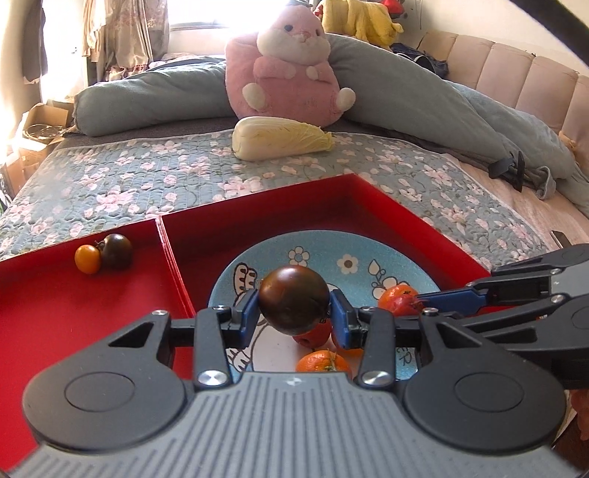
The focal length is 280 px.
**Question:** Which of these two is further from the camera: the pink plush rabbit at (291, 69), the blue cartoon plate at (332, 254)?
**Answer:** the pink plush rabbit

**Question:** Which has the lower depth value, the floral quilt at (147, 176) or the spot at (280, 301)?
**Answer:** the spot at (280, 301)

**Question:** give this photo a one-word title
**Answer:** sorting

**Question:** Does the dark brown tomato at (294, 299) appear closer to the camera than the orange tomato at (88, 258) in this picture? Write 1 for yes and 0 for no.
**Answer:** 1

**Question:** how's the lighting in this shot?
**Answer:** it's bright daylight, with the window at the back blown out to white.

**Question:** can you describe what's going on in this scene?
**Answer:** a black gripper is holding a dark, round, shiny fruit or vegetable over a blue plate with a flower pattern. the plate sits in a red tray with a few orange and red round items on it, and two more small round ones lie in the red area to the left. behind that there's a bed with a floral quilt, a pale yellow-green cabbage, grey bedding and some plush toys.

